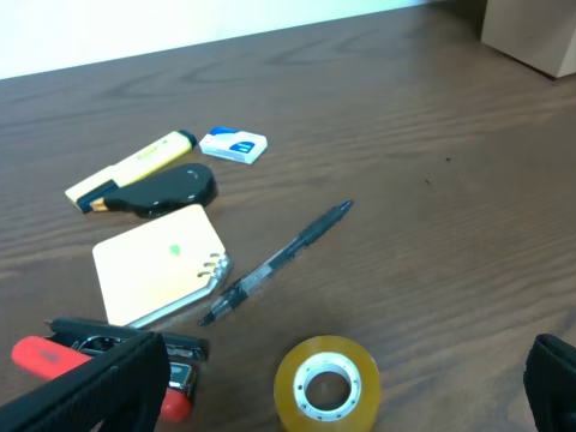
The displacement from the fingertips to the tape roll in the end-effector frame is 0.8 cm to the left, 9.0 cm down and 8.8 cm forward.
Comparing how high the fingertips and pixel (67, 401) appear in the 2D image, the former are higher.
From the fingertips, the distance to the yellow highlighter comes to 30.9 cm.
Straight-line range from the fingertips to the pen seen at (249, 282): 17.9 cm.
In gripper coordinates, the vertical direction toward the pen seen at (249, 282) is down.
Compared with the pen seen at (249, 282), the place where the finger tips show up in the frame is lower.
